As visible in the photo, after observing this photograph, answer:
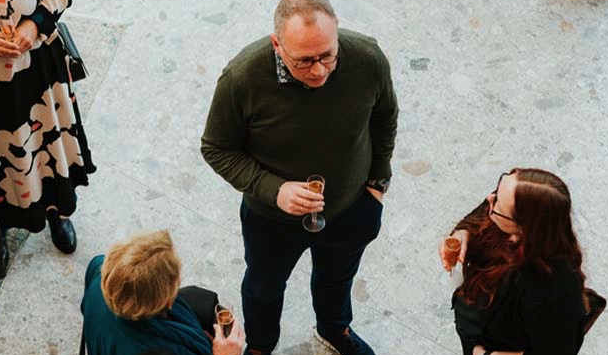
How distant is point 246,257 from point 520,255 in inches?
44.4

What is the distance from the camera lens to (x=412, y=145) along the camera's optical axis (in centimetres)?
493

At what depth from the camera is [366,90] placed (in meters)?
3.18

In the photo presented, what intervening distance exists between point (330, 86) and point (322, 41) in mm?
243

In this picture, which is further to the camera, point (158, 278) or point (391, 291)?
point (391, 291)

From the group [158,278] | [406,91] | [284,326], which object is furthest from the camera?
[406,91]

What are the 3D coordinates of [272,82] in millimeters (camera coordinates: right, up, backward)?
(-89, 267, -3096)

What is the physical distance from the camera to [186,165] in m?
4.80

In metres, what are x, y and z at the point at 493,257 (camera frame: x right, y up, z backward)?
(0.50, -0.21, -2.98)

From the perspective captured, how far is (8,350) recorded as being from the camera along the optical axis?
13.5 ft

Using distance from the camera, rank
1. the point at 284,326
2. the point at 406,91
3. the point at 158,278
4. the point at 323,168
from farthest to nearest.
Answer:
the point at 406,91 > the point at 284,326 > the point at 323,168 > the point at 158,278

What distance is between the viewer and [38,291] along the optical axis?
4.32 meters

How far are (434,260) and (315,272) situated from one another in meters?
0.81

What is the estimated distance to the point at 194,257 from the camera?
4482mm

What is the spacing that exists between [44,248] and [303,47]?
1.99 m

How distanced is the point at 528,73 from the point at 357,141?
7.31 ft

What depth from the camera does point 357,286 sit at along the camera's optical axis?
444 centimetres

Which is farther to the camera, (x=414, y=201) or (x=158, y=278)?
(x=414, y=201)

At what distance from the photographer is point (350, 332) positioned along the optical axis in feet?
13.5

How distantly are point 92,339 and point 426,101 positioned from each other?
276 centimetres

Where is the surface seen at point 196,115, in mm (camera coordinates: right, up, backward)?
(-489, 283, -4986)

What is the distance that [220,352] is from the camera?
9.52ft

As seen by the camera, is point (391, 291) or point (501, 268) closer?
point (501, 268)
